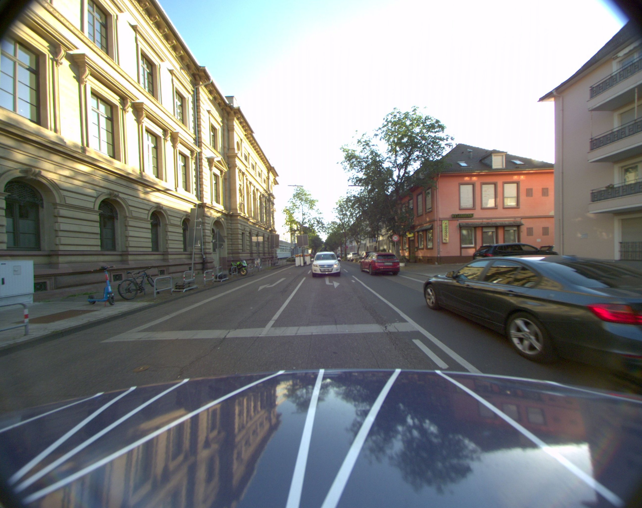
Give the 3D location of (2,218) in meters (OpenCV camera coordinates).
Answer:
(-10.11, -1.20, 7.13)

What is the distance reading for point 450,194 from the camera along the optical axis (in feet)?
67.6

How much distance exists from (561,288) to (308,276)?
14.0m

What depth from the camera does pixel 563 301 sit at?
2698mm

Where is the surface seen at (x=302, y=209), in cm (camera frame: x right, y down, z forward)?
(-373, -885, 4263)

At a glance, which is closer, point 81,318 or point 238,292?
point 81,318

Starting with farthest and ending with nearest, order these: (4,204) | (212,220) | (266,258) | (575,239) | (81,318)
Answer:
(266,258), (212,220), (575,239), (4,204), (81,318)

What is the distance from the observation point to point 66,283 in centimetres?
867

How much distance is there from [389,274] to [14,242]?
15790 millimetres

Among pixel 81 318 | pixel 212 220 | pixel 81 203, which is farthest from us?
pixel 212 220

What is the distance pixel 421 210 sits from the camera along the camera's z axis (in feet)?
78.4

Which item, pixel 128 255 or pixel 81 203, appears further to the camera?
pixel 128 255

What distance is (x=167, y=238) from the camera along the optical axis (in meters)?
14.6

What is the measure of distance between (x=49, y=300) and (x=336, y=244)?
61278mm

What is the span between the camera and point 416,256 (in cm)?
2499

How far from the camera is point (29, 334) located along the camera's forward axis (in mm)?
4876

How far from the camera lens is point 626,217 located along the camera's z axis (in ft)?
36.9

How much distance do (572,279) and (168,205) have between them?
18.0 meters

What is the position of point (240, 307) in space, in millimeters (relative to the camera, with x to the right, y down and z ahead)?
(-2694, 1685, 7401)

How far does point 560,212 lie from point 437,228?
786 centimetres

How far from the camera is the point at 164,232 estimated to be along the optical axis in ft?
47.6

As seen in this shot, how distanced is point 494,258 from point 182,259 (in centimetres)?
2051

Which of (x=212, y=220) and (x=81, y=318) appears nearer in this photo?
(x=81, y=318)
